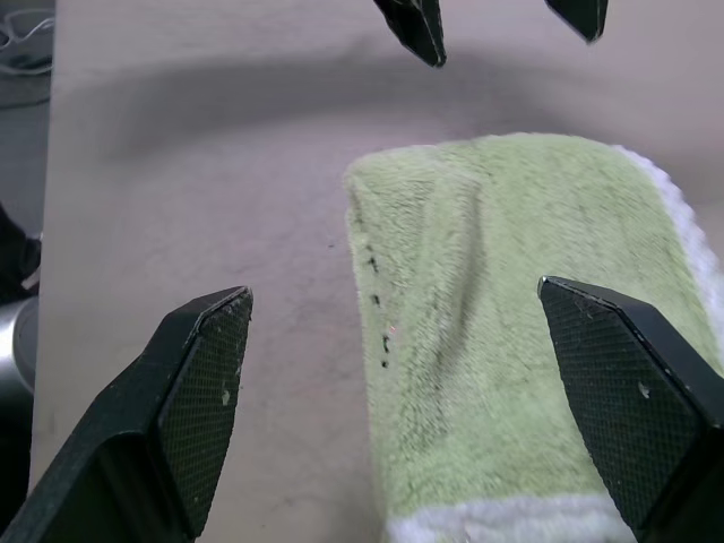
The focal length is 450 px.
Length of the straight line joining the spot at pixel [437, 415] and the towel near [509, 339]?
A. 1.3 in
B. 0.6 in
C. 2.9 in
A

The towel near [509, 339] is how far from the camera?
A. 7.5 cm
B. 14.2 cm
B

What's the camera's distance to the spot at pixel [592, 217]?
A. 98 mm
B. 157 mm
B

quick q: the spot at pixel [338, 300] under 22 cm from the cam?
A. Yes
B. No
A

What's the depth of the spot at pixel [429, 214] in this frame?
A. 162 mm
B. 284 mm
A

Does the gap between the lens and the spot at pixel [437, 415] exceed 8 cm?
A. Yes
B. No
A

